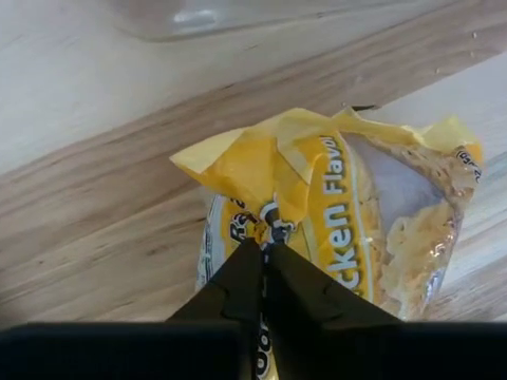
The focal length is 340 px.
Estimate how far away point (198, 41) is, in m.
0.13
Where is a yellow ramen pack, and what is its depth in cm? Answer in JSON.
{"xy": [343, 185], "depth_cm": 10.4}
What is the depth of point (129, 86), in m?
0.13
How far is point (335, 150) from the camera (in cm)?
10.5
